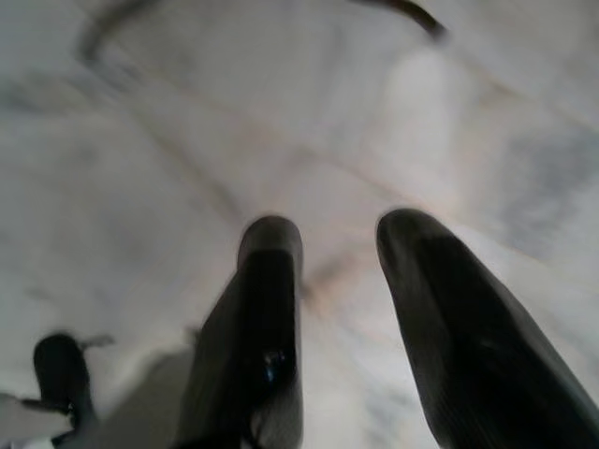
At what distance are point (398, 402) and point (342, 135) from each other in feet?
1.49

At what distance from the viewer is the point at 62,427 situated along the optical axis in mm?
541

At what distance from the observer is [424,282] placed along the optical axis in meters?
0.07

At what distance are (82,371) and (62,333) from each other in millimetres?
74

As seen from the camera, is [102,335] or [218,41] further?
[218,41]

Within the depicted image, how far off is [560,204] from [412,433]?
18.08 inches

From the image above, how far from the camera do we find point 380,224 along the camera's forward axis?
0.328ft

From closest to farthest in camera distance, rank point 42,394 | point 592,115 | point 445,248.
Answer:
point 445,248
point 42,394
point 592,115

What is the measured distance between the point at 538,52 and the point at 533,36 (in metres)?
0.04

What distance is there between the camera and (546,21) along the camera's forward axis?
803 millimetres

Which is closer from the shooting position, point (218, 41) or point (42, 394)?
point (42, 394)

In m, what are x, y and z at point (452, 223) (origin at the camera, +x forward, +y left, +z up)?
(0.635, -0.259, -0.003)

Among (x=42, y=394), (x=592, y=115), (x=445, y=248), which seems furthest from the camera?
(x=592, y=115)

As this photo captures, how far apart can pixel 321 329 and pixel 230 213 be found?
0.807 feet

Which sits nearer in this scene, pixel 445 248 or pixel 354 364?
pixel 445 248

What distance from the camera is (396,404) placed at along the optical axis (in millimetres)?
612

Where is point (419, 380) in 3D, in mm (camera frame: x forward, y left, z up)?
(74, -24, -31)

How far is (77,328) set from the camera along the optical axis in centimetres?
62.9

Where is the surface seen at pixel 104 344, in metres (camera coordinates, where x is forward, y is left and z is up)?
(0.626, 0.326, -0.206)

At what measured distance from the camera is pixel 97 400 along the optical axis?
2.041 ft

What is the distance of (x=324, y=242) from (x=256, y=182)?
153mm

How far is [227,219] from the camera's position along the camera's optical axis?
63.5 centimetres

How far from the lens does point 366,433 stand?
24.06 inches
